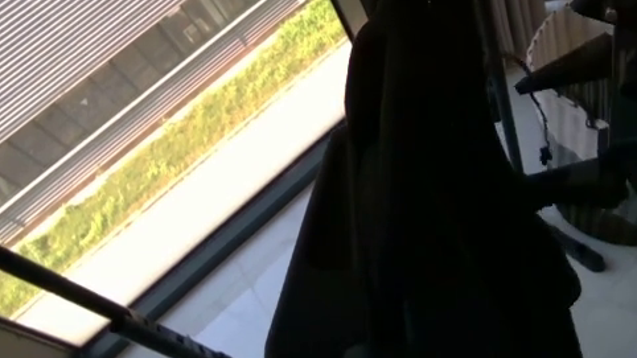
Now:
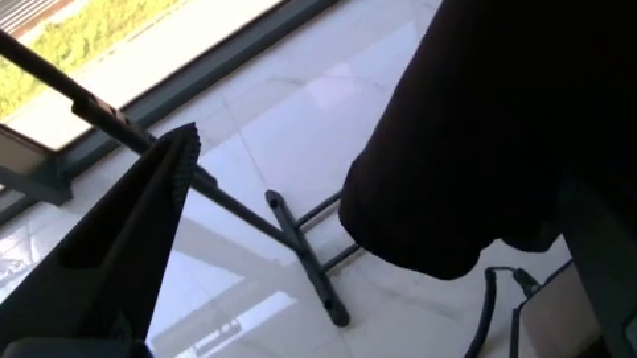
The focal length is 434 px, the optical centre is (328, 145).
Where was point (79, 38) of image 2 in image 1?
[98, 215]
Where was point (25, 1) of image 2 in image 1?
[48, 189]
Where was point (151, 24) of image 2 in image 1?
[164, 191]
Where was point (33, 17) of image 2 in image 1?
[55, 202]
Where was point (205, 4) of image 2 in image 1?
[214, 165]
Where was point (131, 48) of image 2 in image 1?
[147, 216]
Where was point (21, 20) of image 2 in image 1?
[44, 207]
